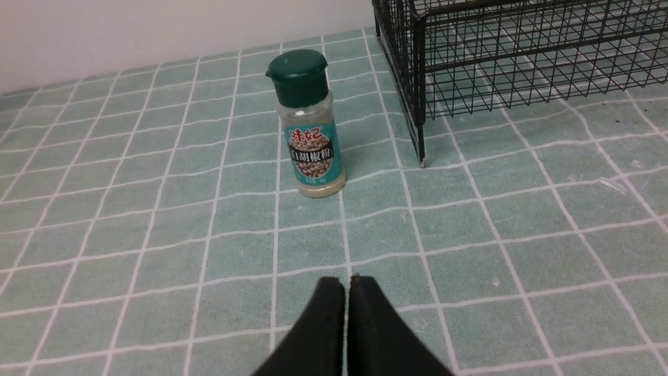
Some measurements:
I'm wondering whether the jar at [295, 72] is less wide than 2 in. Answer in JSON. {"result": true}
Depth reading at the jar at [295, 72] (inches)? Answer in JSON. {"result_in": 11.1}
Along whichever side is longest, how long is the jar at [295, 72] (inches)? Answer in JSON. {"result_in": 4.1}
